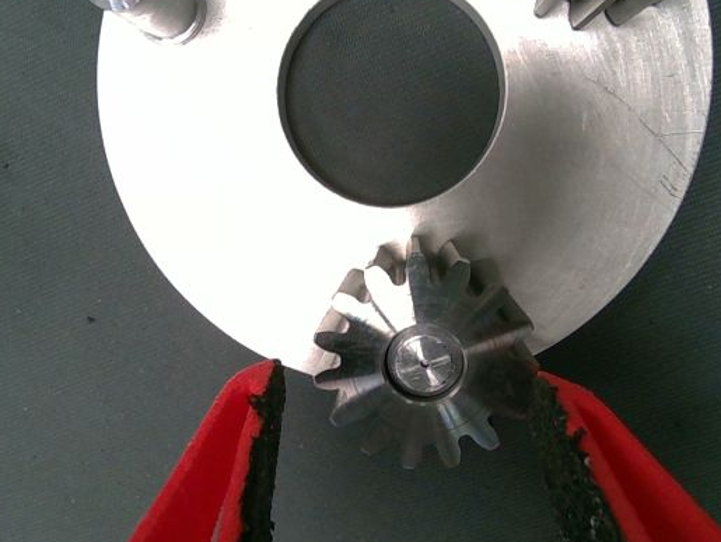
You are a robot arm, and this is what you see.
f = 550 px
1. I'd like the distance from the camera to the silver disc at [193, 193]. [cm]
12.5cm
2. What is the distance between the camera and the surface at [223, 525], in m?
0.065m
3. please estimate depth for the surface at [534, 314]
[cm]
12.3cm
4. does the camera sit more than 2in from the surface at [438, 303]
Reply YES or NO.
YES
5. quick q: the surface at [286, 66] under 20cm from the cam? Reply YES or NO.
YES
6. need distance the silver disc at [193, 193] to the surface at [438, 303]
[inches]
2.5in
